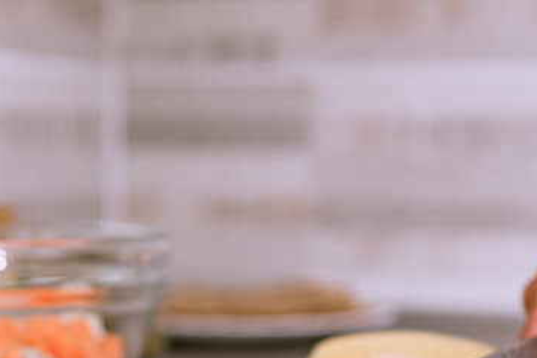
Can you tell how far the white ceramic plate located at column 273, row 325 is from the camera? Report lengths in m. ~1.64 m.
